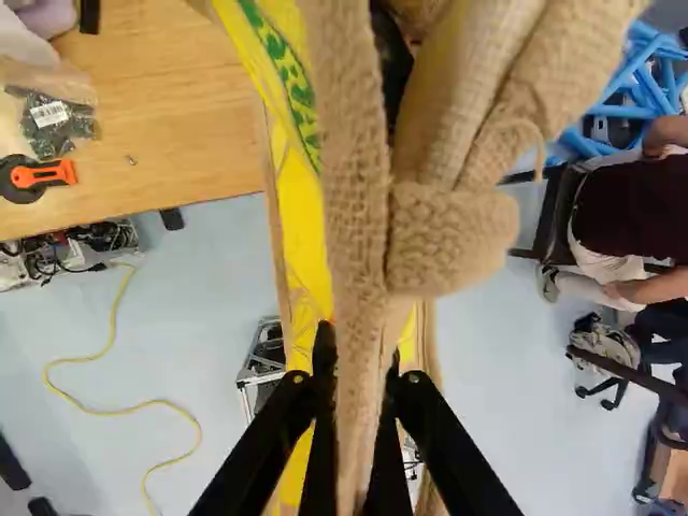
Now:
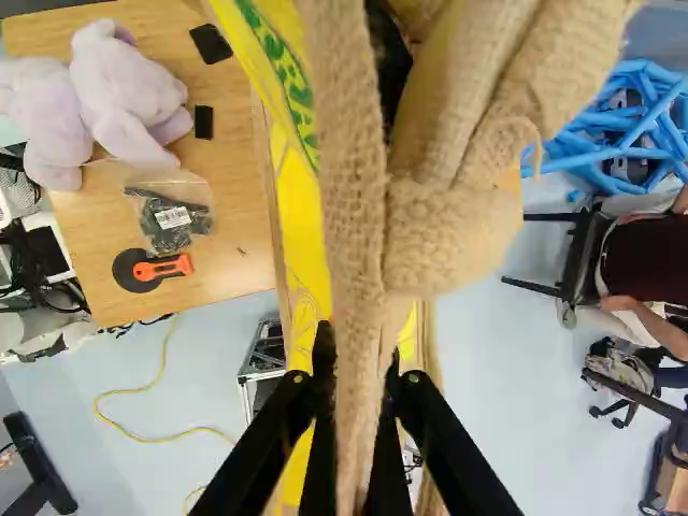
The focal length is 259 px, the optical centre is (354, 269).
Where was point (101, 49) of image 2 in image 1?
out of view
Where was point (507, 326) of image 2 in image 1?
[485, 298]
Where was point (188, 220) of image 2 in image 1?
[65, 117]
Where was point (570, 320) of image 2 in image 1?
[551, 292]
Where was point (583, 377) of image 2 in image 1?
[568, 355]
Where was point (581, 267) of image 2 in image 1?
[552, 222]
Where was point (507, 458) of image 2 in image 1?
[489, 439]
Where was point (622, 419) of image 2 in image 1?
[612, 400]
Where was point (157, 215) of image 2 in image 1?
[32, 111]
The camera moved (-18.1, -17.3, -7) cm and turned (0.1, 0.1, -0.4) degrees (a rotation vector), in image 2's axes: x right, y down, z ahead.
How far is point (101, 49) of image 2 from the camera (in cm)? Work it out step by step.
Match in image 1: out of view, so can't triangulate
Depth ≈ 32.2 cm
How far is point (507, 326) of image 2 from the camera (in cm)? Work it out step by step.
Match in image 1: (485, 298)
Lens distortion: small
Without the rotation = (485, 298) rotated by (-0.1, -0.1, 0.4) degrees = (484, 299)
Parallax in y = 299 - 326 = -27 px
Pixels from centre = 299 - 269 = 30 px
Depth = (focal length · move down - pixels from centre · move ahead) / parallax = (259 · (-17.3) - 30 · (-7)) / (-27) = (-4480.7 - (-210)) / (-27) = -4270.7 / (-27) = 158.2 cm
